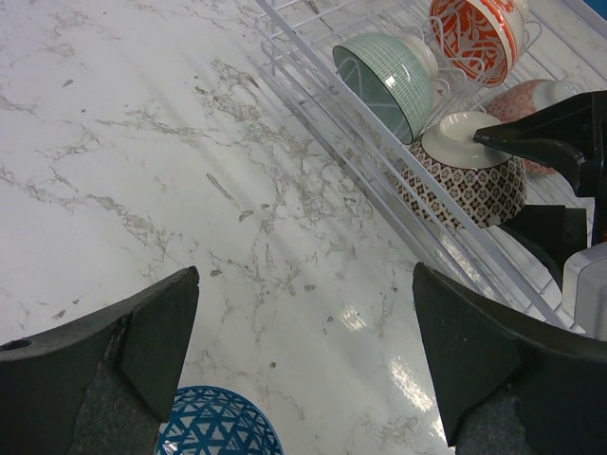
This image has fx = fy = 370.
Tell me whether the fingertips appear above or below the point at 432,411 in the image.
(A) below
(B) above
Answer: B
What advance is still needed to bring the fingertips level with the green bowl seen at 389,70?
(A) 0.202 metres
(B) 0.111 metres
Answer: A
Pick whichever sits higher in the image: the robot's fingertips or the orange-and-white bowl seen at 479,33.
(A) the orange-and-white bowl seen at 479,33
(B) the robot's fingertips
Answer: A
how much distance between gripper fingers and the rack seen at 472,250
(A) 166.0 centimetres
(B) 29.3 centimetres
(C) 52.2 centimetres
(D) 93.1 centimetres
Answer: B
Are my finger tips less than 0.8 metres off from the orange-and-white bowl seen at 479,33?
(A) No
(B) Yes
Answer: B
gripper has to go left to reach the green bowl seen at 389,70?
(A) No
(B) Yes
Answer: A
